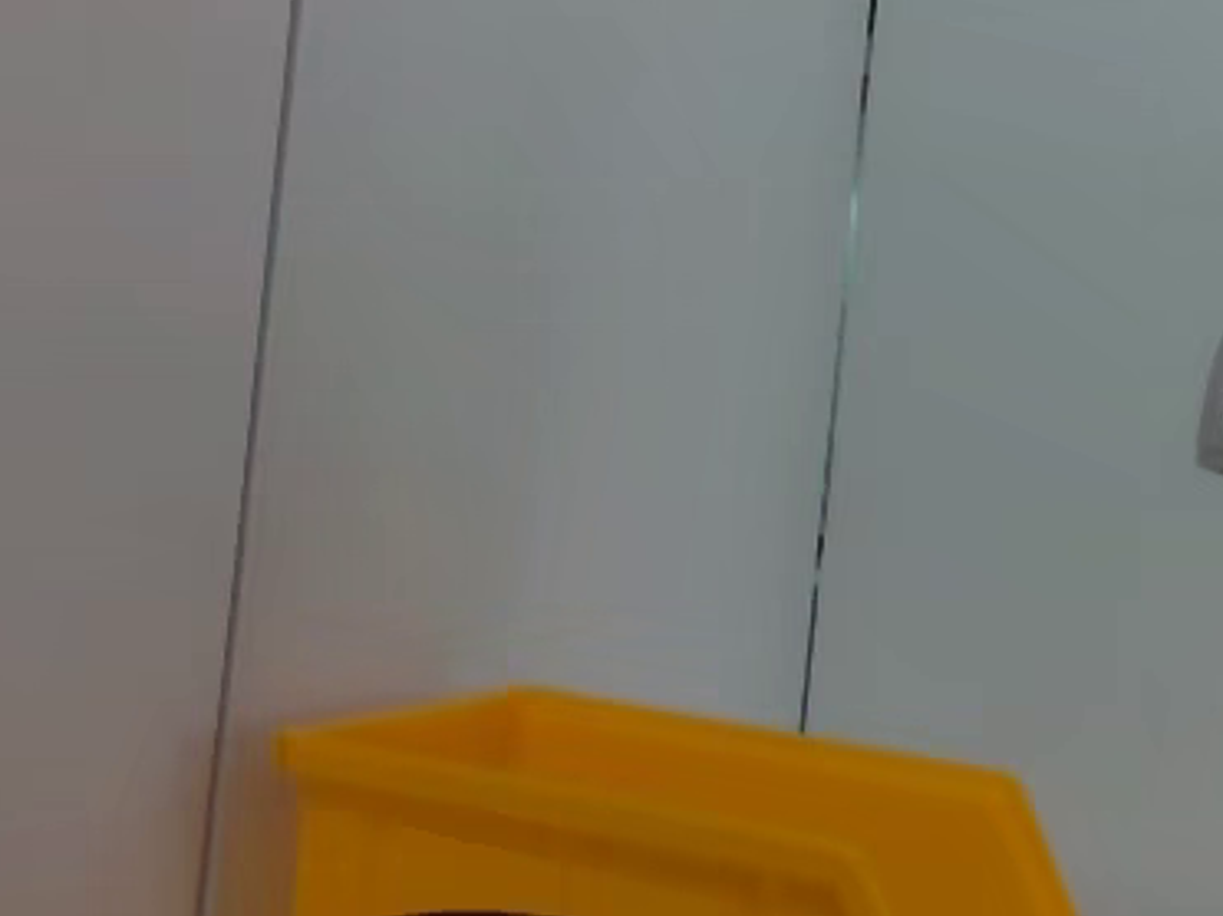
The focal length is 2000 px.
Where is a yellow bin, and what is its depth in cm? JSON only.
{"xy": [868, 914], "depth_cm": 50.5}
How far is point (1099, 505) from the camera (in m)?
0.915
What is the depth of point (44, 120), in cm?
54.4
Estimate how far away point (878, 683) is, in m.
0.957
